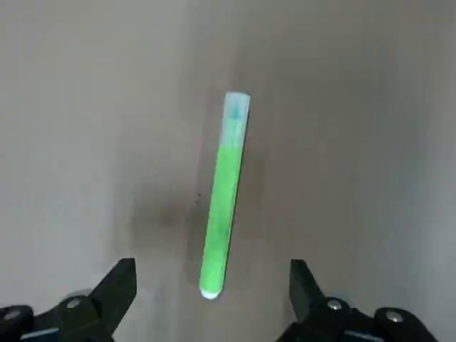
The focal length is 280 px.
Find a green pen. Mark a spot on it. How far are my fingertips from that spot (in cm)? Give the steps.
Where the fingertips would meet: pixel (214, 264), depth ≈ 15.6 cm
Green pen: pixel (224, 197), depth ≈ 16.9 cm
Ahead = object depth - fingertip depth = 16.9 - 15.6 = 1.3 cm
Right of the fingertips ≈ 0.6 cm
Down from the fingertips ≈ -3.7 cm
Straight-line distance = sqrt(ahead^2 + right^2 + down^2) = sqrt(1.3^2 + 0.6^2 + (-3.7)^2) = 4.0 cm
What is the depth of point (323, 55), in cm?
16.9
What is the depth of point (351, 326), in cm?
8.9
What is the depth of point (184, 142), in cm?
17.2
